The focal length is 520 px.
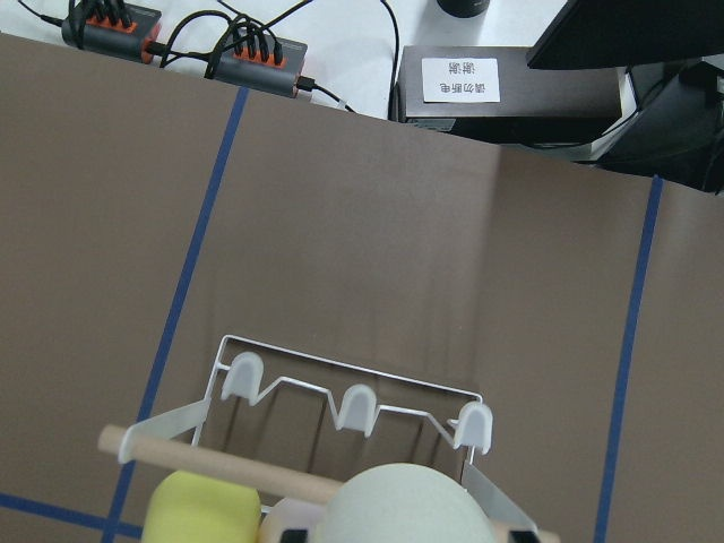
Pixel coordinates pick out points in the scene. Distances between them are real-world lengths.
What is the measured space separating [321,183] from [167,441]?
0.275 metres

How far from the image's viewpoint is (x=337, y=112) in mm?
497

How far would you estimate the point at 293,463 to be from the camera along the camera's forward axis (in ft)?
1.445

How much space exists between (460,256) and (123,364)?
0.312 meters

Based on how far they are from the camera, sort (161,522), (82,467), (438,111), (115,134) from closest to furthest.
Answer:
(161,522), (82,467), (115,134), (438,111)

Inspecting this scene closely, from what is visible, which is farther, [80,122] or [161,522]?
[80,122]

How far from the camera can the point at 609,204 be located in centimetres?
49.1

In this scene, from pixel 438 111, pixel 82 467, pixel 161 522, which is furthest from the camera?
pixel 438 111

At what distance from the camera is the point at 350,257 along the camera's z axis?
1.556 feet

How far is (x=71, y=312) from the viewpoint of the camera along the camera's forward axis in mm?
458

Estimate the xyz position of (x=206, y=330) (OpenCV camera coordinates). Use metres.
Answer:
(-0.138, 0.054, 0.459)

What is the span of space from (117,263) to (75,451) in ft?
0.536

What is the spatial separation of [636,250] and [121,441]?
447mm

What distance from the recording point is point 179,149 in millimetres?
486

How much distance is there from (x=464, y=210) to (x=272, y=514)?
0.300m

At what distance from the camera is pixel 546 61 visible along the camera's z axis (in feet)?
1.534

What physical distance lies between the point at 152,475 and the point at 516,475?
1.010ft

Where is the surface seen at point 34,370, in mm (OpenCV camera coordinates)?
(-283, 87, 449)

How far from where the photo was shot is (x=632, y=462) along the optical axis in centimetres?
45.2

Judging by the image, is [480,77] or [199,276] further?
[480,77]

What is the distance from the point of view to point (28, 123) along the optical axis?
485 mm

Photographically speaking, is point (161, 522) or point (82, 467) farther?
point (82, 467)

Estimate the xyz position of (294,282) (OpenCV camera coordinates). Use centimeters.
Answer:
(-6.2, 1.1, 46.9)
